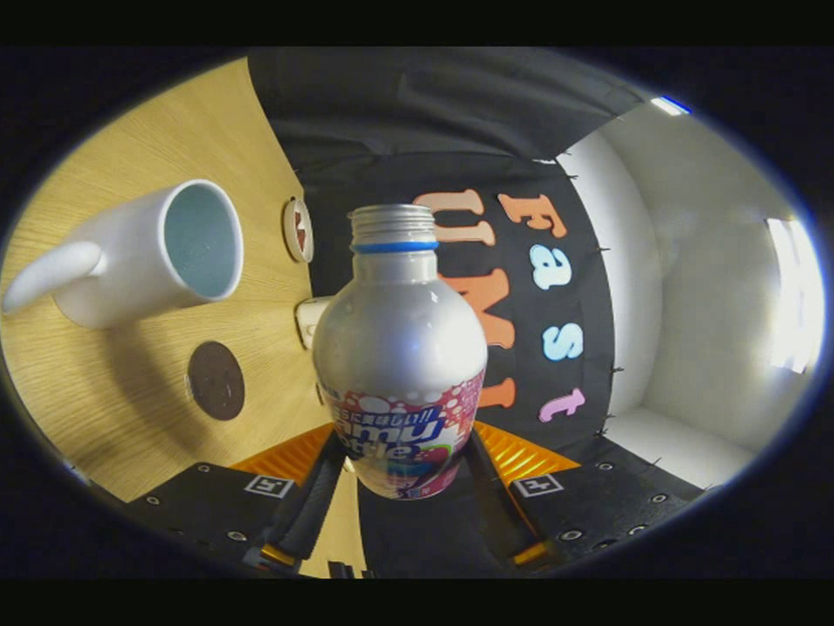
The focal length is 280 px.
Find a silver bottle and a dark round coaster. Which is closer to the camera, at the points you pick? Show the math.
Silver bottle: pixel (400, 342), depth ≈ 8.6 cm
Dark round coaster: pixel (214, 368), depth ≈ 23.9 cm
Compare the depths: 8.6 < 23.9
Closer to the camera: silver bottle
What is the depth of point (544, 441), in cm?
91.9
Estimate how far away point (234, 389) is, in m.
0.269
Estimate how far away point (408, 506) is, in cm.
87.8
